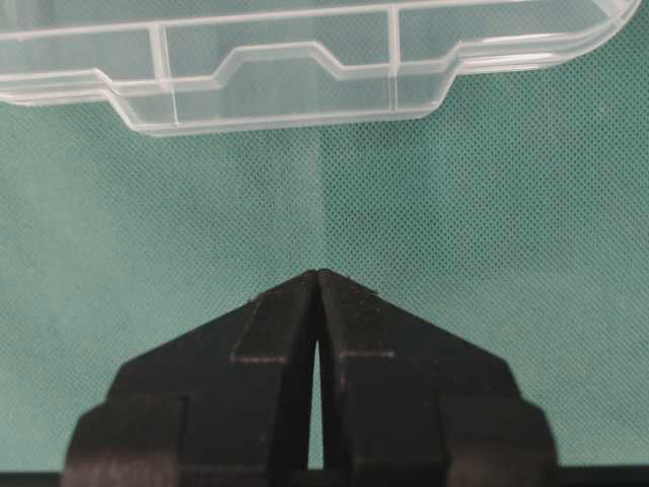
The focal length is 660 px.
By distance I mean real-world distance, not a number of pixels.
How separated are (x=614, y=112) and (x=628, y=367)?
0.08 metres

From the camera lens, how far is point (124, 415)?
0.08 m

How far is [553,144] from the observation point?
0.19 metres

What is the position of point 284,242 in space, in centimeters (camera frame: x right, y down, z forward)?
(-1.1, -0.3, 20.0)

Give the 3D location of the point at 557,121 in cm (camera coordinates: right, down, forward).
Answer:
(6.9, -3.8, 19.1)

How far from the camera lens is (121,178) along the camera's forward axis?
0.643 feet

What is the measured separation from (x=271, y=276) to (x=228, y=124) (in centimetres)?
4.7

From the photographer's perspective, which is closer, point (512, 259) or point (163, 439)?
point (163, 439)

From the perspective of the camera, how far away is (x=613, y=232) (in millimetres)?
198

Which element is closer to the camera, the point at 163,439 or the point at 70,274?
the point at 163,439

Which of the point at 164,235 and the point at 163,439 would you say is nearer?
the point at 163,439

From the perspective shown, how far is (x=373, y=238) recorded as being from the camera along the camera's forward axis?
19.9 cm

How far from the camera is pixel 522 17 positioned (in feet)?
0.59

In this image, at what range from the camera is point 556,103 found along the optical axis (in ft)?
0.62

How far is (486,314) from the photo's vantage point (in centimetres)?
20.4

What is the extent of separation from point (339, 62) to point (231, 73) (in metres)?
0.03

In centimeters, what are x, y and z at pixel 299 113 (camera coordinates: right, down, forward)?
(-0.6, -4.0, 19.0)

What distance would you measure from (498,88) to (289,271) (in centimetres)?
8.1

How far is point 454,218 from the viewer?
197 millimetres

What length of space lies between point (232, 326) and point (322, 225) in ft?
0.33

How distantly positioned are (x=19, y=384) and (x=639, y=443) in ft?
0.66
